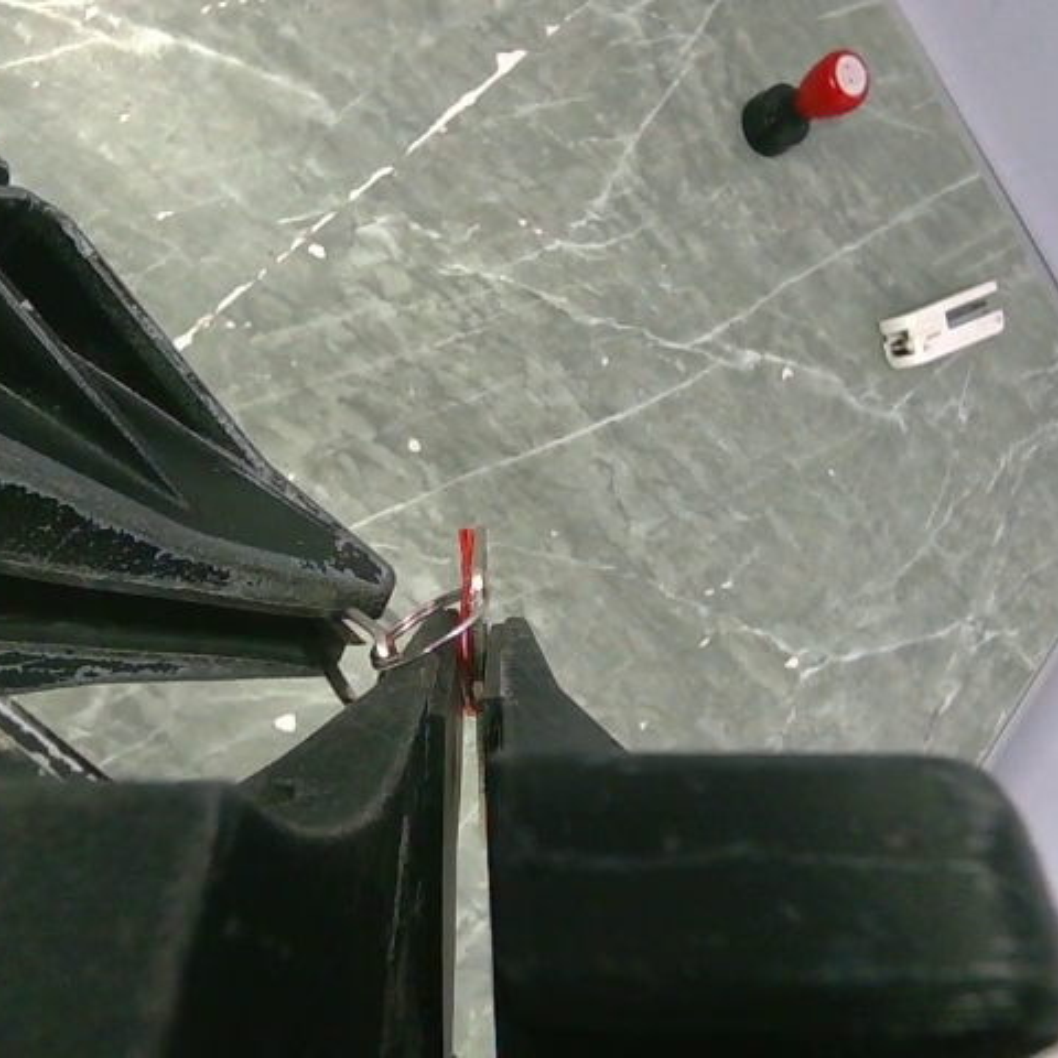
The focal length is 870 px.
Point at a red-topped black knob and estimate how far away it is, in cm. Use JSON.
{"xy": [807, 102], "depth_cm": 52.1}
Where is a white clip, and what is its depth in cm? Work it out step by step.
Position in the image: (942, 327)
Edges: (933, 302), (953, 353)
Apparent size = √((953 − 933)² + (353 − 302)²) = 55 px
True size ≈ 3.9 cm
Depth = focal length × true size / apparent size = 870 × 3.9 / 55 = 61.7 cm
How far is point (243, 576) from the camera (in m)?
0.116
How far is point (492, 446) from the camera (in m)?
0.491
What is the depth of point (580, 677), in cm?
51.7
